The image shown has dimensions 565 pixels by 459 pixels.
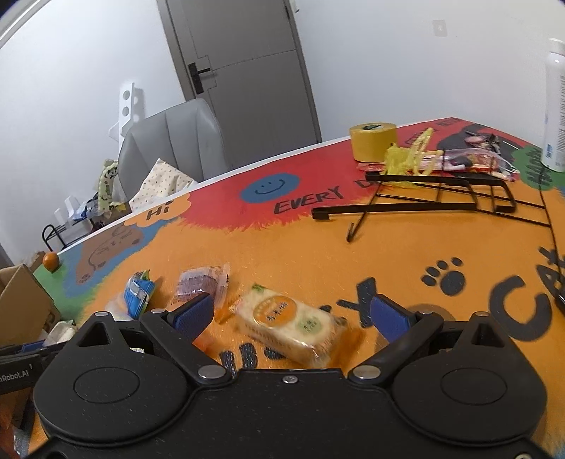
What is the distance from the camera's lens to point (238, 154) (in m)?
1.907

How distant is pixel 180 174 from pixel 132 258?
67.8cm

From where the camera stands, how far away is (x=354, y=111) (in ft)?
4.165

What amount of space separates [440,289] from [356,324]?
7.7cm

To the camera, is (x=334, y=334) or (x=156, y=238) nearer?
(x=334, y=334)

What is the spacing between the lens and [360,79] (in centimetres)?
106.2

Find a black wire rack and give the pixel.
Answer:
(441,194)

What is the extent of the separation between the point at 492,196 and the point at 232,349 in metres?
0.336

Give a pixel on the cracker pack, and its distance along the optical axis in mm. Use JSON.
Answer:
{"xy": [290, 327], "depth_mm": 173}

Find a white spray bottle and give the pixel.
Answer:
(554, 106)

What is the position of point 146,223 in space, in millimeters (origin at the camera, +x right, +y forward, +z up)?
(-262, 433, 17)

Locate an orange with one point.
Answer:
(50, 261)

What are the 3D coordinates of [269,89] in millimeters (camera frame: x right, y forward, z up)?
(-145, 1706, 1028)

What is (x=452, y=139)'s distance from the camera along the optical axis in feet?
1.427

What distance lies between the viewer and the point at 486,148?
369mm

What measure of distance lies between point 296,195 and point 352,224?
0.119m

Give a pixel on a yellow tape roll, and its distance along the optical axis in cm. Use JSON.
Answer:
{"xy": [373, 141], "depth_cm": 38.3}

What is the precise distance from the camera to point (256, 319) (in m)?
0.184

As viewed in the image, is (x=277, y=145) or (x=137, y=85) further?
(x=277, y=145)

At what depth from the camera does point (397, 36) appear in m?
0.677

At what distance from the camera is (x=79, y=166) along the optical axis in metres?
1.548

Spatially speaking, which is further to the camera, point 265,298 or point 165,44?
point 165,44
